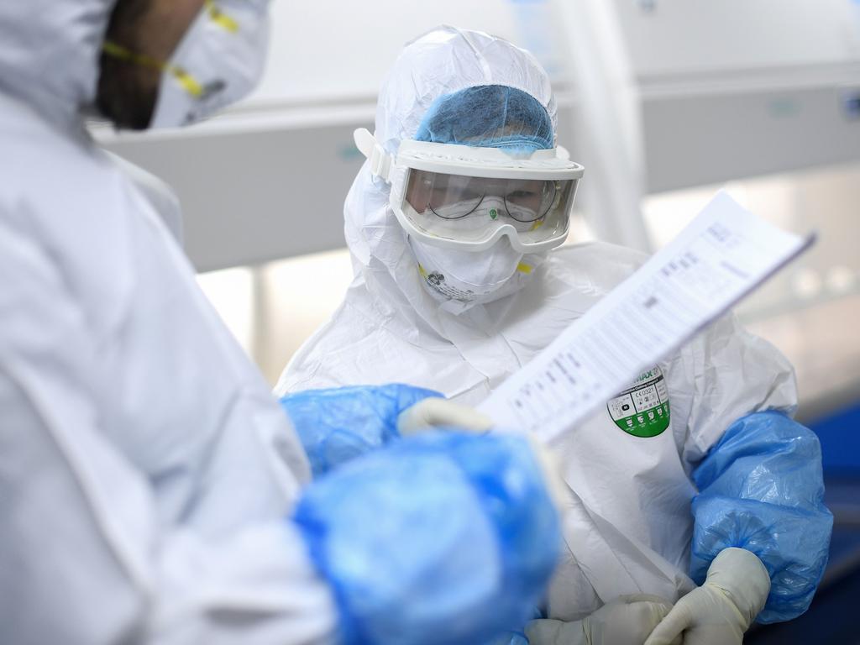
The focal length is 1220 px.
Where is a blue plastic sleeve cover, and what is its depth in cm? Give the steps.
Pixel: (764, 508)
Edge pixels: (749, 416), (785, 618)
Size in the image = √((785 - 749)² + (618 - 416)²) = 205 px
True size ≈ 20.2 cm
Distance = focal length × true size / size in the image = 1220 × 20.2 / 205 = 120.2 cm
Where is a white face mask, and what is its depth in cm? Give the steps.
Pixel: (472, 270)
Edge pixels: (419, 269), (531, 272)
Size in the image = √((531 - 419)² + (272 - 269)²) = 112 px
True size ≈ 11.1 cm
Distance = focal length × true size / size in the image = 1220 × 11.1 / 112 = 120.9 cm
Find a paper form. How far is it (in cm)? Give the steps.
Pixel: (644, 318)
Edge pixels: (500, 427), (771, 225)
Size in the image = √((771 - 500)² + (427 - 225)²) = 338 px
True size ≈ 26.8 cm
Distance = focal length × true size / size in the image = 1220 × 26.8 / 338 = 96.7 cm
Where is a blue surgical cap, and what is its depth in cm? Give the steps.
Pixel: (488, 119)
Edge pixels: (424, 116), (551, 123)
Size in the image = √((551 - 424)² + (123 - 116)²) = 127 px
True size ≈ 12.4 cm
Distance = focal length × true size / size in the image = 1220 × 12.4 / 127 = 119.1 cm
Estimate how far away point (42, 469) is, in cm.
78.1
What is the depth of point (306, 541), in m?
0.798
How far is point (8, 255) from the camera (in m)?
0.786
